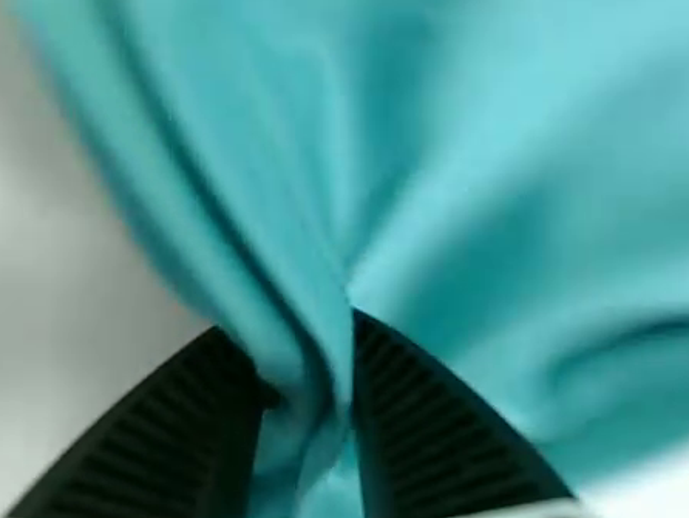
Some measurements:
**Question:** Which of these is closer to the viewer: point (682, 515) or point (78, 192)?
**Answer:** point (78, 192)

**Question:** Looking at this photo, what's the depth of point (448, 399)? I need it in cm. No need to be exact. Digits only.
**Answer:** 10

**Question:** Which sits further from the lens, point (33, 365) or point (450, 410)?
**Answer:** point (33, 365)

